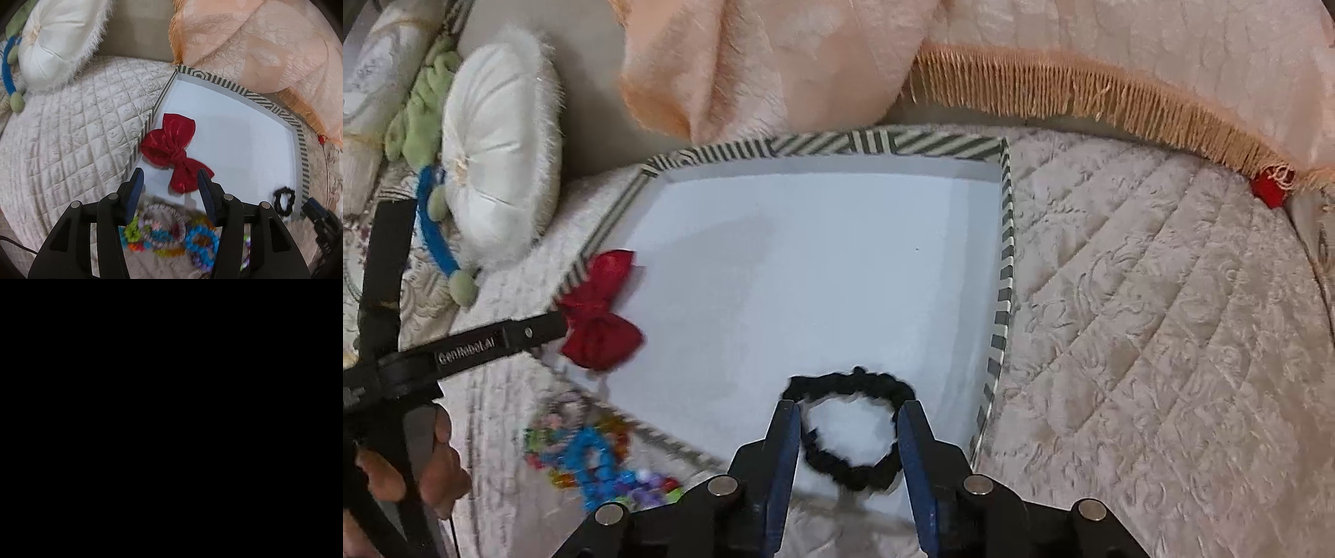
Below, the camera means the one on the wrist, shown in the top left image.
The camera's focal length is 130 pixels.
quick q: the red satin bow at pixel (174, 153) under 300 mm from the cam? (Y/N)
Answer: Y
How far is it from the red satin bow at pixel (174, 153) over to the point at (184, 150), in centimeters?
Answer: Just about 3.0 cm.
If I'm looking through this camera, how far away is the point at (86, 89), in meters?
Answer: I'd say 0.233 m.
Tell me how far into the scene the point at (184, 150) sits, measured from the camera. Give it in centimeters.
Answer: I'd estimate 18.6 cm.
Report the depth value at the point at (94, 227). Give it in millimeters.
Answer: It's about 128 mm away.
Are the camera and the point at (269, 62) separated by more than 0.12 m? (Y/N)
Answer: Y
